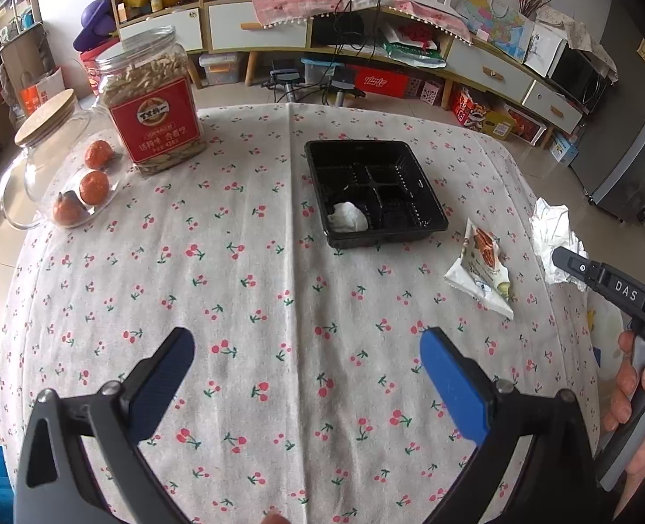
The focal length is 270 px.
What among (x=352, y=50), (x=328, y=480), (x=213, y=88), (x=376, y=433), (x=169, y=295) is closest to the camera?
(x=328, y=480)

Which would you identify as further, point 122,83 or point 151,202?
point 151,202

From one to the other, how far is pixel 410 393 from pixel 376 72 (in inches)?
44.91

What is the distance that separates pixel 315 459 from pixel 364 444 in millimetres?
36

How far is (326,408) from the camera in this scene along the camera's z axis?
0.169 metres

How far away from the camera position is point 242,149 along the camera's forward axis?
0.884 feet

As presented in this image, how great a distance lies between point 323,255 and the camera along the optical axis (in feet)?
0.743

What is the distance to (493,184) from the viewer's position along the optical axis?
12.02 inches

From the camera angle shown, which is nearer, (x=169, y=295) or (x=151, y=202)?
(x=169, y=295)

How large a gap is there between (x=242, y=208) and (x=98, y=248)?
156mm

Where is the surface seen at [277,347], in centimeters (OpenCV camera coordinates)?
(-3.1, 6.1, 18.3)

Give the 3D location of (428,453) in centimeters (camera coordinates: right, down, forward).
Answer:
(8.5, 14.9, 15.9)

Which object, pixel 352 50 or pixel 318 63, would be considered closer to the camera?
pixel 352 50

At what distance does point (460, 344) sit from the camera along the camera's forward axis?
8.03 inches

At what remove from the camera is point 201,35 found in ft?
2.139

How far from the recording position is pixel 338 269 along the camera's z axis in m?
0.224

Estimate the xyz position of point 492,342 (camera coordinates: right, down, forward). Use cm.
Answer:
(15.9, 7.5, 20.7)

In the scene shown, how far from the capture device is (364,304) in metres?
0.213

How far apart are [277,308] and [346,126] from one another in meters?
0.250

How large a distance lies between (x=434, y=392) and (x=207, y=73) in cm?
125.0

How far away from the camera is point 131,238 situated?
20.6 cm

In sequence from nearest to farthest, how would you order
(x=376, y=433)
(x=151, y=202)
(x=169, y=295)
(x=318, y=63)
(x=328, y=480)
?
(x=328, y=480) → (x=376, y=433) → (x=169, y=295) → (x=151, y=202) → (x=318, y=63)
